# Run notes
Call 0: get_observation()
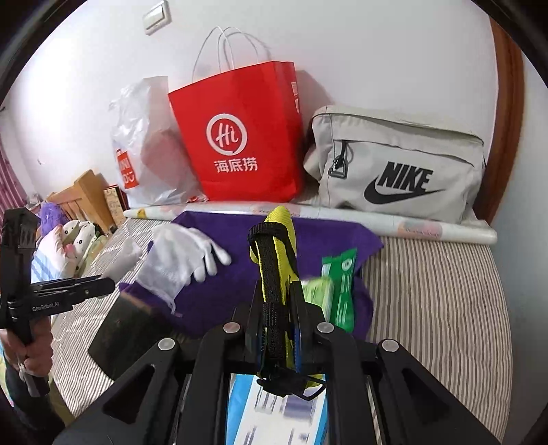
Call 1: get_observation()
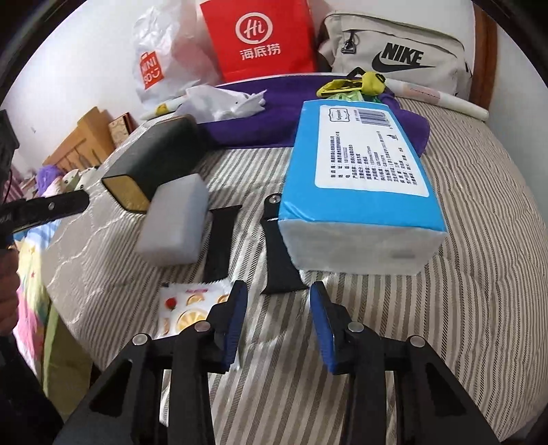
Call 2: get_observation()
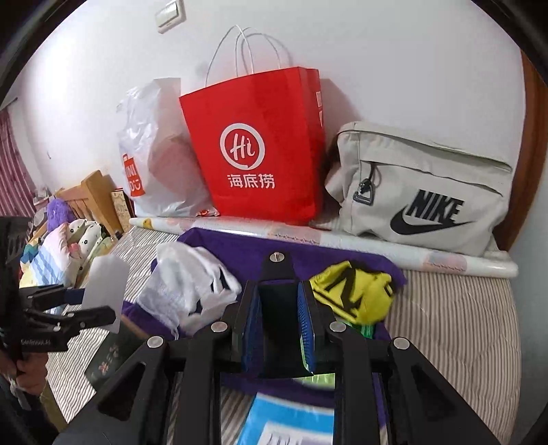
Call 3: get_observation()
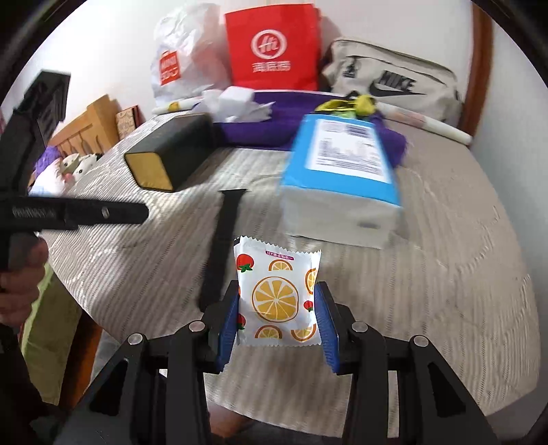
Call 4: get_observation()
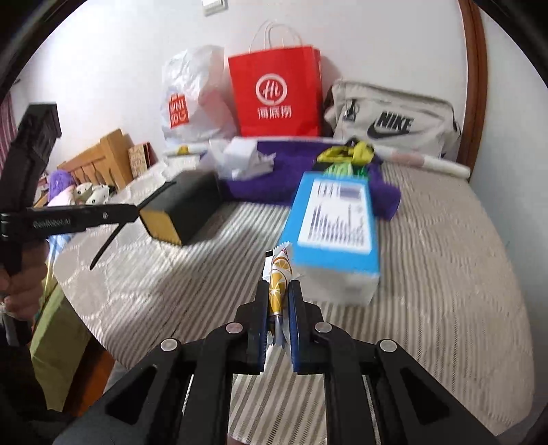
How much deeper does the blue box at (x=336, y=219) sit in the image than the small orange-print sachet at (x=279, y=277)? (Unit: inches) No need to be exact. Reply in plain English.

3 inches, approximately.

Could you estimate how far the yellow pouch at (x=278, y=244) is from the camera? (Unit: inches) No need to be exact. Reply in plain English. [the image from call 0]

5 inches.

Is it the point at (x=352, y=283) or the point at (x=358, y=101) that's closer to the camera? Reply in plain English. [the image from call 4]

Pretty sure it's the point at (x=352, y=283).

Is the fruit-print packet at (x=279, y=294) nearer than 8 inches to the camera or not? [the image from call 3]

Yes.

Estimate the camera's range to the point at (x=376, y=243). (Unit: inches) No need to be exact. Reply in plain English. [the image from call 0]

11 inches or so.

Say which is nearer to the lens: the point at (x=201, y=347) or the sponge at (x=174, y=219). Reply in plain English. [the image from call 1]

The point at (x=201, y=347) is closer.

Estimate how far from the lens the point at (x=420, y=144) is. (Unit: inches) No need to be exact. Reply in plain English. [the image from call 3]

12 inches.

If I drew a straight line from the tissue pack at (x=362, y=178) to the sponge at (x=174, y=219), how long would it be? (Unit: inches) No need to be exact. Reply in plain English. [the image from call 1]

Around 5 inches.

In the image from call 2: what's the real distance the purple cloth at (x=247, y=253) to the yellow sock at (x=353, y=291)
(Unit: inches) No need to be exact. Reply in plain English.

Estimated: 7 inches.

